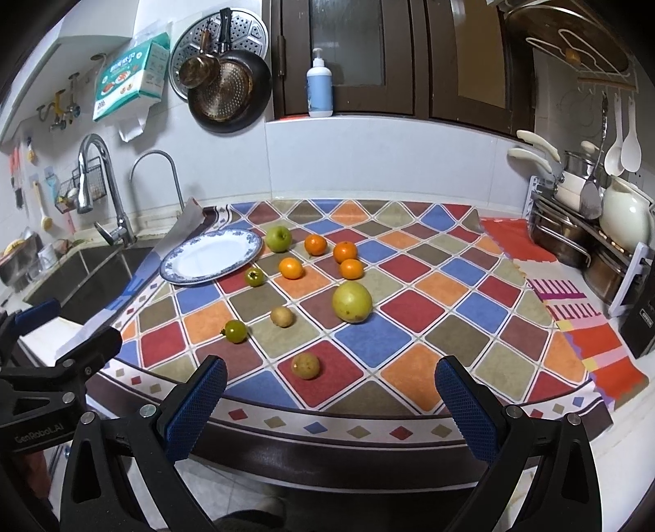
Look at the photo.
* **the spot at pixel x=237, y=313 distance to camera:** 0.332 metres
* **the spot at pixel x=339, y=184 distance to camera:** 0.597 metres
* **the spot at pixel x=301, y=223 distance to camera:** 0.585 metres
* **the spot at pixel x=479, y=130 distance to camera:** 0.505 metres
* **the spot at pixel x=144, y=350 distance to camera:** 0.266 metres
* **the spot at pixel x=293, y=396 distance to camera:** 0.229 metres
